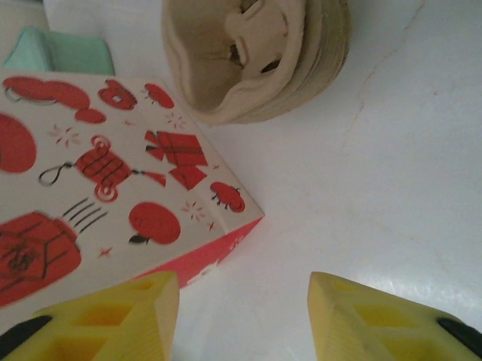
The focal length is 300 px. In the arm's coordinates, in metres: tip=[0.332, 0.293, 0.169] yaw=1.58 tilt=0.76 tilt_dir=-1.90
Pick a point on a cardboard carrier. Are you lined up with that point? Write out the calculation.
Cardboard carrier: at (256, 53)
Spot straight below the gripper: (391, 192)
Offset right in the picture ~ -0.082 m
Offset up in the picture ~ 0.093 m
Picture right, in the arm's axes = (cos(yaw), sin(yaw)) = (cos(1.58), sin(1.58)) = (-0.009, 1.000)
Picture up, in the arm's axes = (-sin(yaw), cos(yaw)) = (-1.000, -0.009)
Move = offset right * picture right + offset up * picture up = -0.082 * (-0.009, 1.000) + 0.093 * (-1.000, -0.009) = (-0.092, -0.083) m
Goal = tip + move = (0.332, 0.293) + (-0.092, -0.083) = (0.240, 0.210) m
Length of the move = sqrt((-0.092)**2 + (-0.083)**2) = 0.124 m
Lined up (within 0.02 m)? 0.124 >= 0.02, so no
